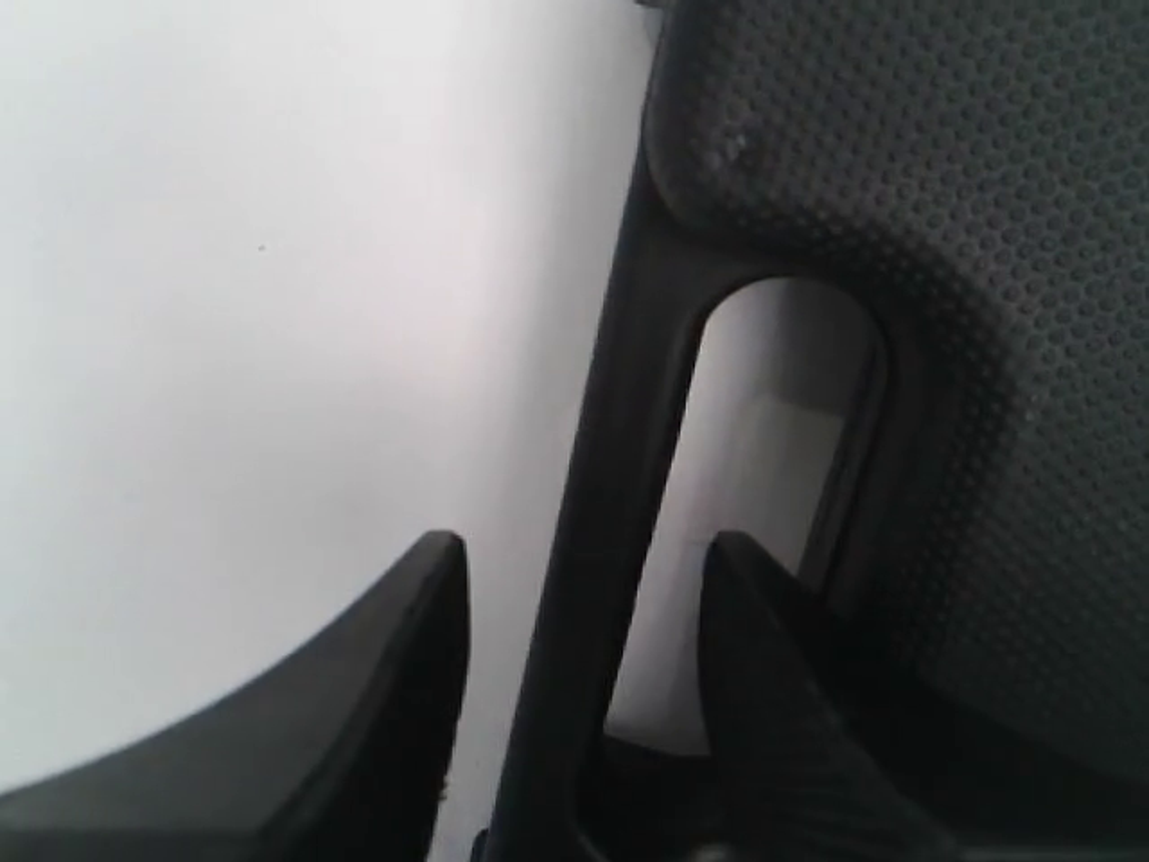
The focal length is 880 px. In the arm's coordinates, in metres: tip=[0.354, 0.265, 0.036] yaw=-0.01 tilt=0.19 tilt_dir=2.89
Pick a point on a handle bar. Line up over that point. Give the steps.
Handle bar: at (611, 451)
Where the gripper would land: (597, 596)
Error right in the picture ~ 0.001 m
Error up in the picture ~ 0.023 m
Picture right, in the arm's axes = (cos(yaw), sin(yaw)) = (cos(-0.01), sin(-0.01)) = (1.000, -0.010)
Picture up, in the arm's axes = (-sin(yaw), cos(yaw)) = (0.010, 1.000)
Move = error right * picture right + error up * picture up = 0.001 * (1.000, -0.010) + 0.023 * (0.010, 1.000) = (0.001, 0.023) m
New position = tip + move = (0.354, 0.265) + (0.001, 0.023) = (0.355, 0.288) m
Length of the move = sqrt(0.001**2 + 0.023**2) = 0.023 m
Lined up before moving (within 0.02 m)? 0.023 >= 0.02, so no
